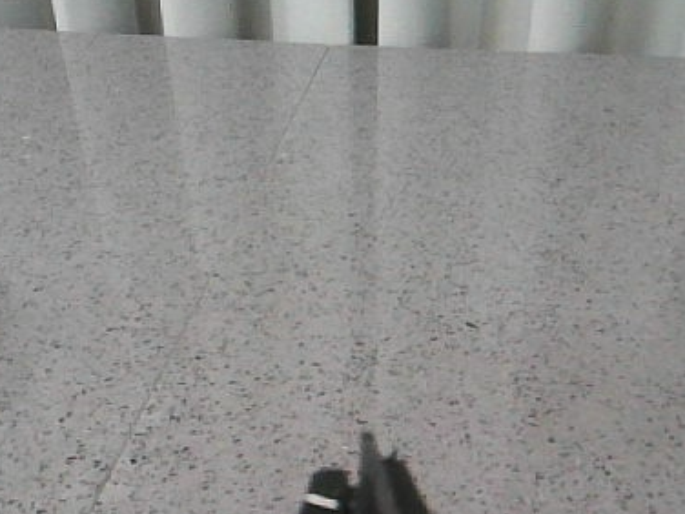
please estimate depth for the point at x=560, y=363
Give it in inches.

14.4 inches

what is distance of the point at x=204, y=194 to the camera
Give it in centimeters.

49.5 centimeters

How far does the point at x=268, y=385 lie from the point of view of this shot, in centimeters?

35.4 centimeters

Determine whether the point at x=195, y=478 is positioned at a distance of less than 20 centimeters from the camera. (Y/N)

N

